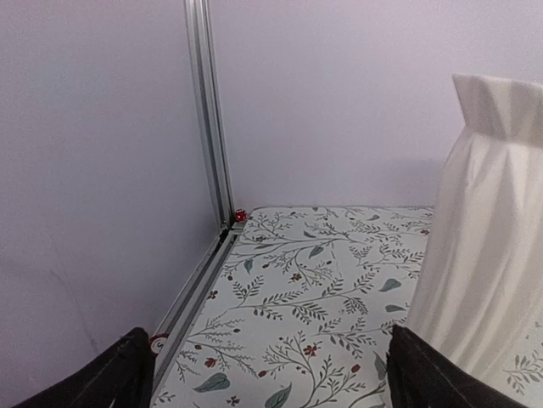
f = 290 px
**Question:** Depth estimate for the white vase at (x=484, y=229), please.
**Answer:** ~9.7 cm.

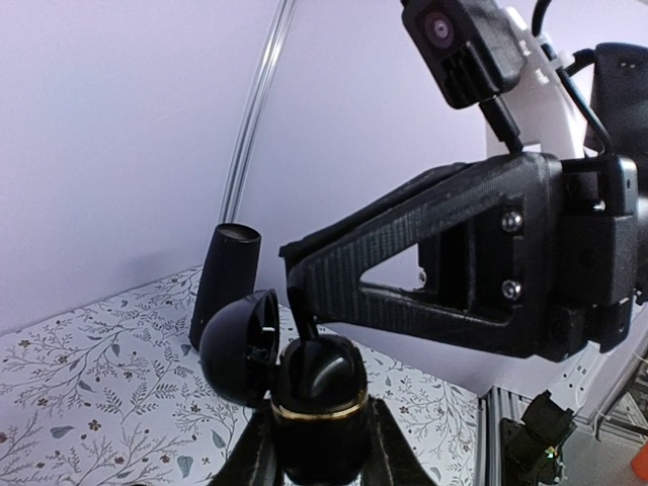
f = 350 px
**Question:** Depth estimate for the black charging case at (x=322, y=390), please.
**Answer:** ~6.7 cm.

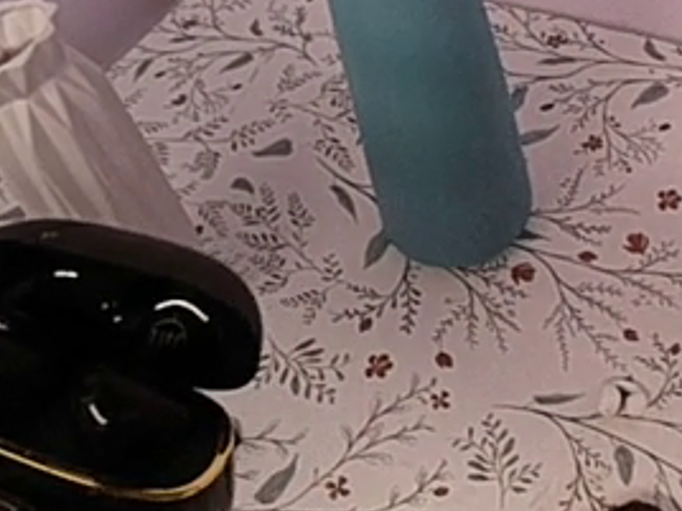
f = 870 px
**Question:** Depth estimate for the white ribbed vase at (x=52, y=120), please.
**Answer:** ~41.0 cm.

